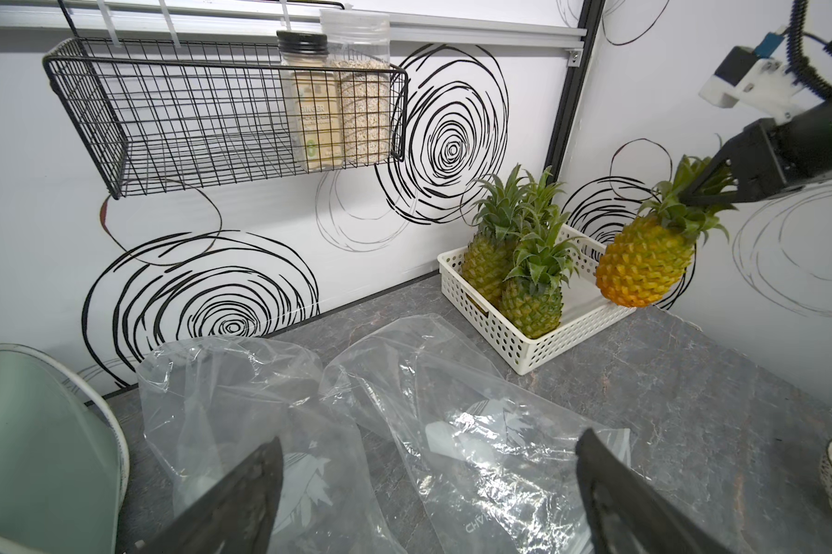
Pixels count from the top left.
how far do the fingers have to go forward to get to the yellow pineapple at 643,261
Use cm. 32.4
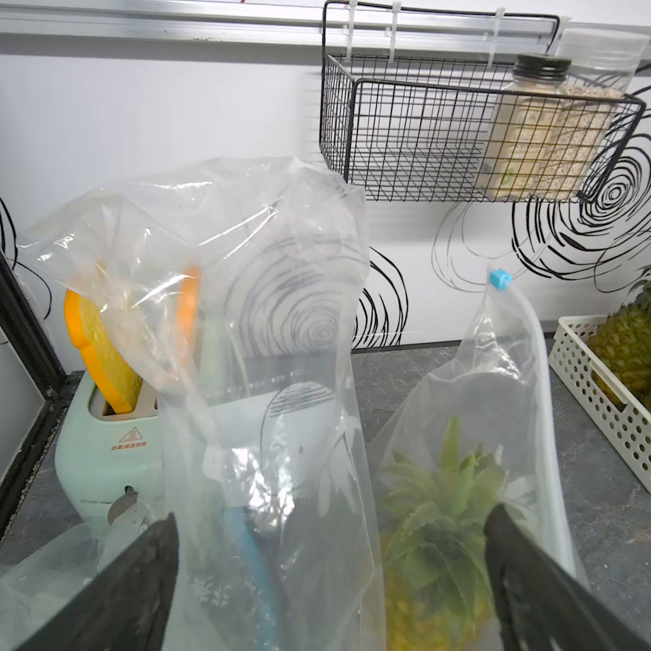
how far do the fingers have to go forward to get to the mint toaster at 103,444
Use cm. 14.9
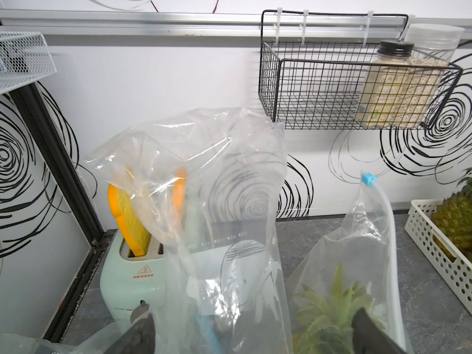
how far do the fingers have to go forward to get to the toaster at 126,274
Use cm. 16.3
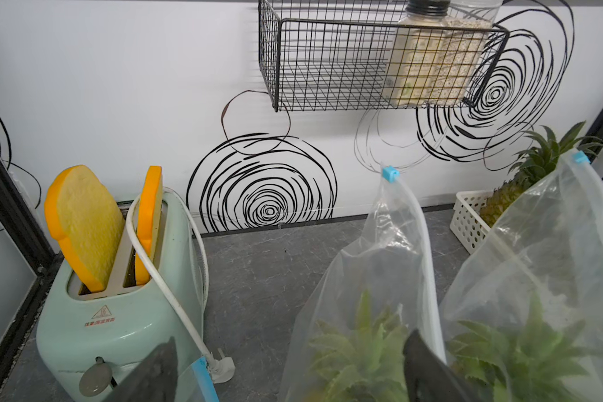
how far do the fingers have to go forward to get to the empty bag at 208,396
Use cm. 11.5
